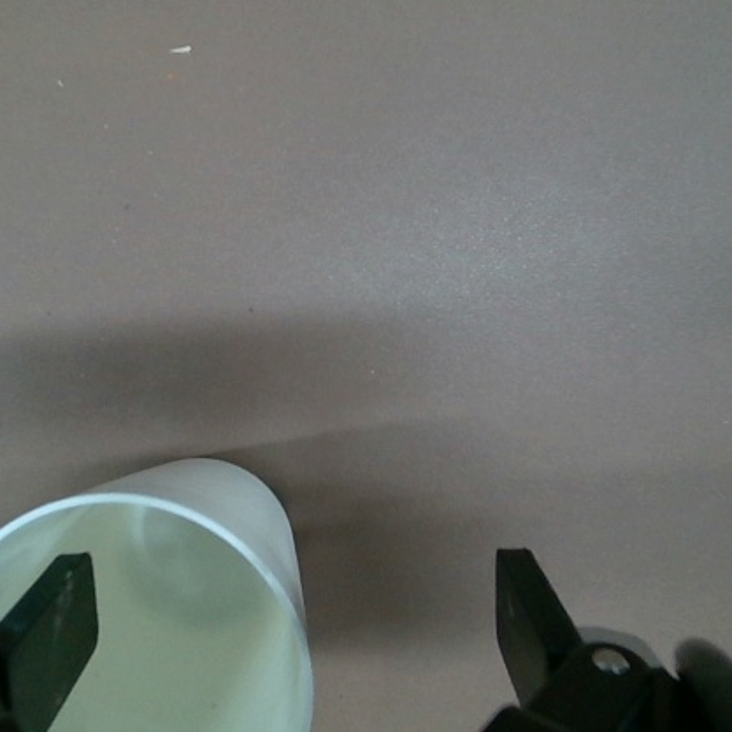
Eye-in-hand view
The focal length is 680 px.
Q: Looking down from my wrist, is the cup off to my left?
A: yes
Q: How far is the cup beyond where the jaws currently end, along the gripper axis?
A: 1.4 inches forward.
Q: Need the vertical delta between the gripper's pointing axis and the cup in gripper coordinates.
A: About 1.8 inches down.
